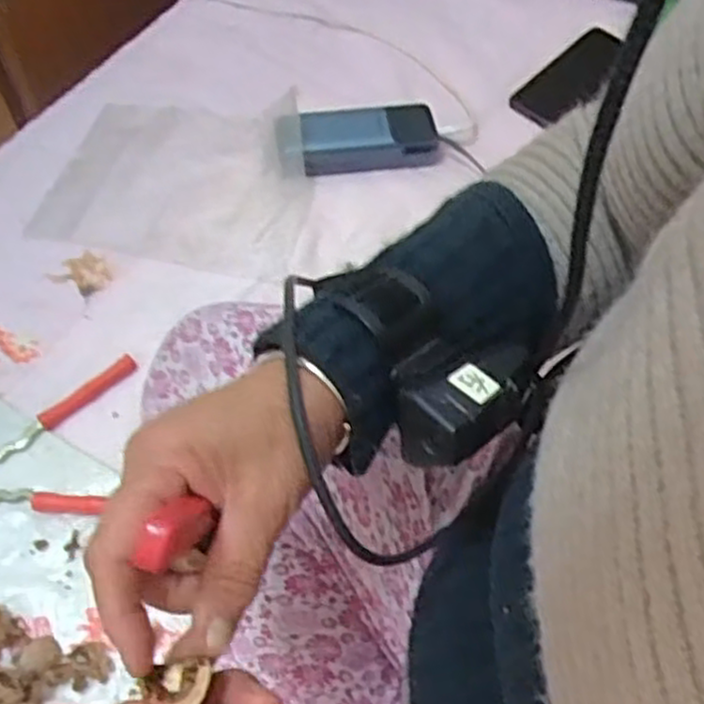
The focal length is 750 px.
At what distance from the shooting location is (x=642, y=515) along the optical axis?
0.624ft

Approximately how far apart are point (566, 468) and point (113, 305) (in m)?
0.504

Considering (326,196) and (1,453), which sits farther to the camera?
(326,196)

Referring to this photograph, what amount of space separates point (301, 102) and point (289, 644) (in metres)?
0.546

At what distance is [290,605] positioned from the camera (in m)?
0.442

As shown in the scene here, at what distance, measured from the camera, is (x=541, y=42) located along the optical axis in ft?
2.843

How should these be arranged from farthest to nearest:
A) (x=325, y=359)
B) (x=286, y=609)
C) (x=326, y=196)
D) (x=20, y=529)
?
(x=326, y=196), (x=20, y=529), (x=286, y=609), (x=325, y=359)

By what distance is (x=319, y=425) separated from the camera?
0.297 metres

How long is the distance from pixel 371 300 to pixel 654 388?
0.138 meters

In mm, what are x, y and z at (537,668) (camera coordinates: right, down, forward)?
(63, 107, 255)

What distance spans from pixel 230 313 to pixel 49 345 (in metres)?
0.219

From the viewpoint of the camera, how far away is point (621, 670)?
0.187m

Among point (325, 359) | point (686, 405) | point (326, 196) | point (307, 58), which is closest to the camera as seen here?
point (686, 405)

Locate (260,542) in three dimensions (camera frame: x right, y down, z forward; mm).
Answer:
(-33, 69, 274)

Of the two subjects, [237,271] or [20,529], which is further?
[237,271]

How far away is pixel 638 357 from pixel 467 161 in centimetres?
58.2

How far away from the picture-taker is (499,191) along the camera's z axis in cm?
35.7

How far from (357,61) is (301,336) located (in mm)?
615

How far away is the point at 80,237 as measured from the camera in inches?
26.78

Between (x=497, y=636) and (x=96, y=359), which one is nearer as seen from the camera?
(x=497, y=636)

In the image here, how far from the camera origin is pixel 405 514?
442mm

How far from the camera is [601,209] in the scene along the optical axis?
34.5 centimetres

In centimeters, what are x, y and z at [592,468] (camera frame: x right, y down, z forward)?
(7.1, 3.5, 22.3)
